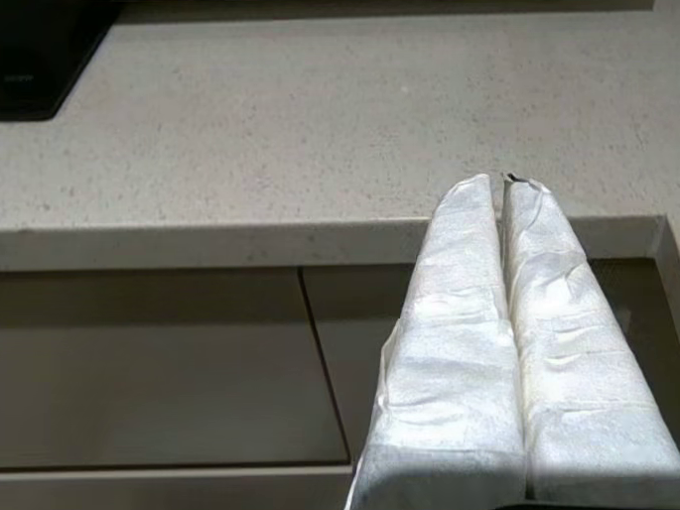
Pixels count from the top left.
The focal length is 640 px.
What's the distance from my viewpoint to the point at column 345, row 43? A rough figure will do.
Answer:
48 cm.
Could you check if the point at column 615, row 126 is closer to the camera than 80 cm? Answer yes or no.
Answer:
Yes.
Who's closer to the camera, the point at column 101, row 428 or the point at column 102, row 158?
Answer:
The point at column 102, row 158.
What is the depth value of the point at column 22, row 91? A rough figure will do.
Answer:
49 cm.
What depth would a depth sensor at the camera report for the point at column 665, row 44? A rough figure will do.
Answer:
43 cm.
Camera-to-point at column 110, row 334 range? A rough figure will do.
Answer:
48 cm.
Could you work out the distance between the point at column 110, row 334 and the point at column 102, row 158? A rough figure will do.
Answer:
13 cm.
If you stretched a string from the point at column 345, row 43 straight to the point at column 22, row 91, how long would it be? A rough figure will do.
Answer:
23 cm.
